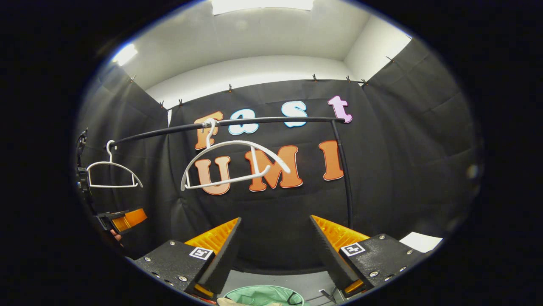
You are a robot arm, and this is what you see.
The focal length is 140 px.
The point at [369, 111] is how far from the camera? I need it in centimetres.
about 131 centimetres

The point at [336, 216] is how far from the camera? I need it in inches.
about 32 inches

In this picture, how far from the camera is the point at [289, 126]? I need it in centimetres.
about 110 centimetres

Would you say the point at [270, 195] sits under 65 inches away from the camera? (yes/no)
yes

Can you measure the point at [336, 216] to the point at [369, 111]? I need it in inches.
about 57 inches

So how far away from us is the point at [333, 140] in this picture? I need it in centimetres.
about 107 centimetres

